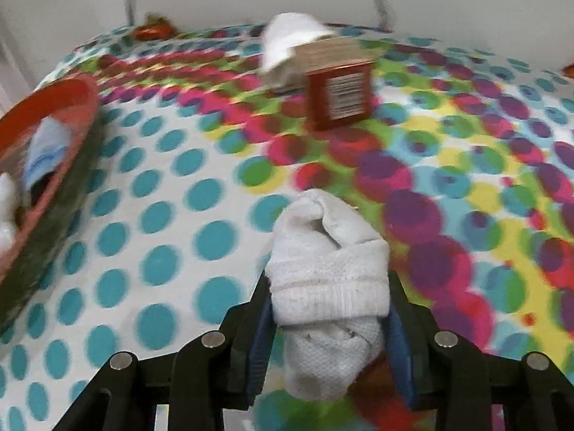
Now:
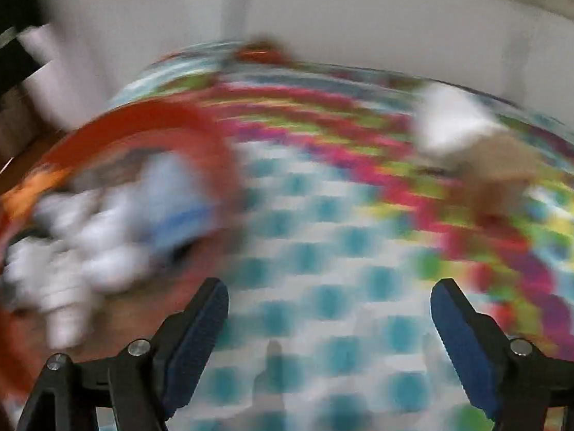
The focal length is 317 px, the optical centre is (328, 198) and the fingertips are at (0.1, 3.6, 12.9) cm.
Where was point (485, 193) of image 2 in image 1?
[314, 97]
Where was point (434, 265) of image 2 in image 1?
[264, 172]
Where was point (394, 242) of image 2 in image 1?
[225, 156]
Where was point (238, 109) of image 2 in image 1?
[121, 79]
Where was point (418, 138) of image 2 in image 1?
[262, 65]
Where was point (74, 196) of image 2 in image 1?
out of view
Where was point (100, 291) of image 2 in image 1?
out of view
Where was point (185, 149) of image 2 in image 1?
[70, 120]
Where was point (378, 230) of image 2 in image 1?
[212, 149]
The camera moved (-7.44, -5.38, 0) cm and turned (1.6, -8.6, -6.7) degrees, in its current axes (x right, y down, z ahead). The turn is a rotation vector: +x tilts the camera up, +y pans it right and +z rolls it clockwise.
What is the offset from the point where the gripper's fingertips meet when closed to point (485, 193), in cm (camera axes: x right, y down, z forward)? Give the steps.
Same point in image 1: (314, 97)
Lens distortion: too large to triangulate
Depth ~ 17.7 cm
Right of the camera ~ 9.6 cm
Down from the camera ~ -0.3 cm
From the fingertips = (right, down, depth) - fingertips = (9.6, -0.3, 17.7) - (0.1, 3.6, 12.9) = (9.5, -3.9, 4.8) cm
If I closed now, would that point be between the fingertips? no
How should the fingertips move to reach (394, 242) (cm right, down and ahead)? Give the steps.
Same point in image 1: (225, 156)
Lens distortion: small
Corrected for the turn = (225, 156) rotated by (-1.6, 8.6, 6.7) degrees = (280, 158)
Shift in x = 280 - 394 = -114 px
Pixels from centre = 280 - 328 = -48 px
Depth = (focal length * move right - pixels from centre * move ahead) / shift = (317 * (-7.44) - (-48) * 0) / (-114) = (-2358.48 - 0) / (-114) = -2358.48 / (-114) = 20.7 cm
Right of the camera = (x - centre x) * depth / focal length = (394 - 328) * 20.7 / 317 = 4.3 cm
Down from the camera = (y - centre y) * depth / focal length = (242 - 198) * 20.7 / 317 = 2.9 cm
From the fingertips = (right, down, depth) - fingertips = (4.3, 2.9, 20.7) - (0.1, 3.6, 12.9) = (4.2, -0.7, 7.8) cm
If I closed now, would that point be between the fingertips? no
